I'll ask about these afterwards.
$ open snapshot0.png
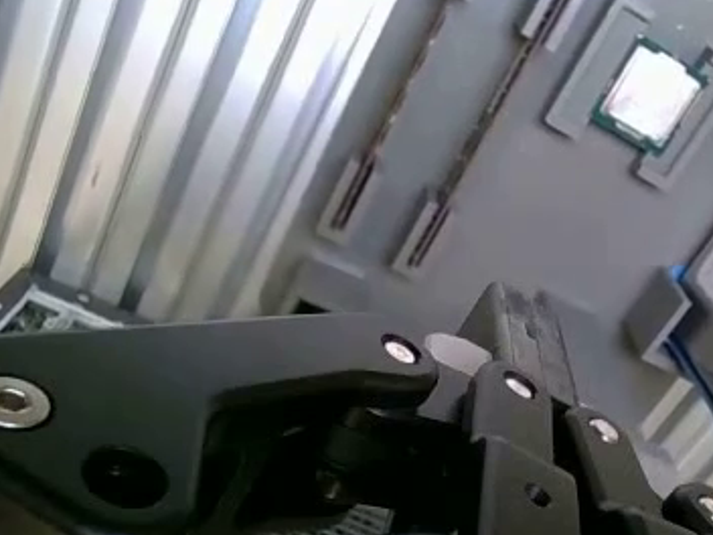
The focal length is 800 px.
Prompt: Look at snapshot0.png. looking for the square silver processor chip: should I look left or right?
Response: Right

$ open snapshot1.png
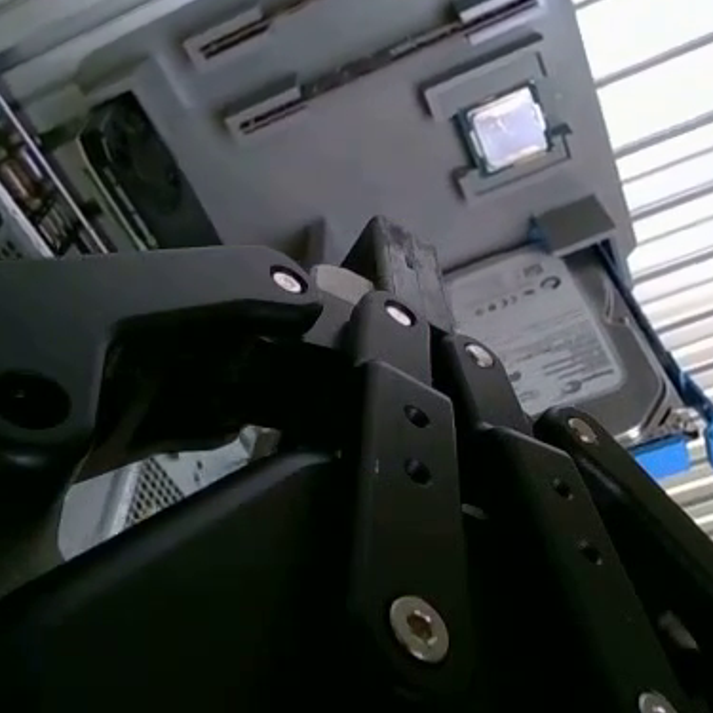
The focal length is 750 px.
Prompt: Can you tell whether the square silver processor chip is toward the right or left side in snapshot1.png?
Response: Right

